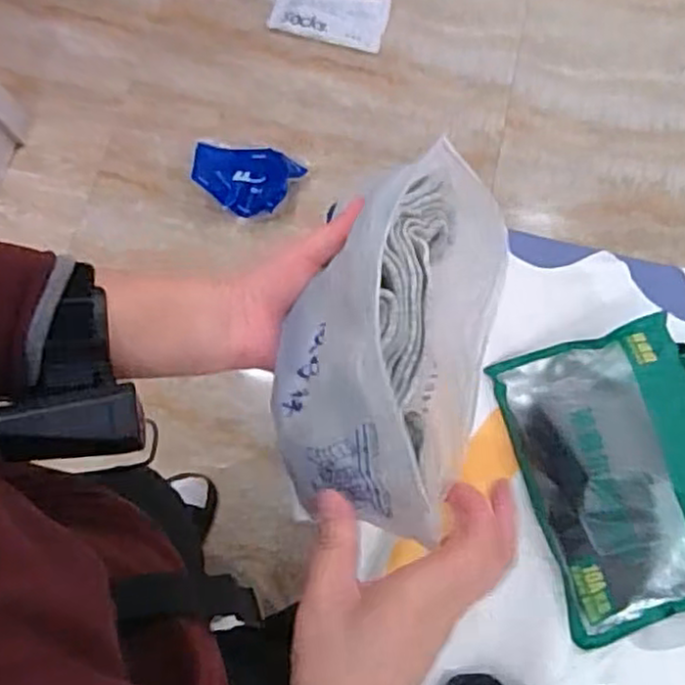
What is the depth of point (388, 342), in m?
0.343
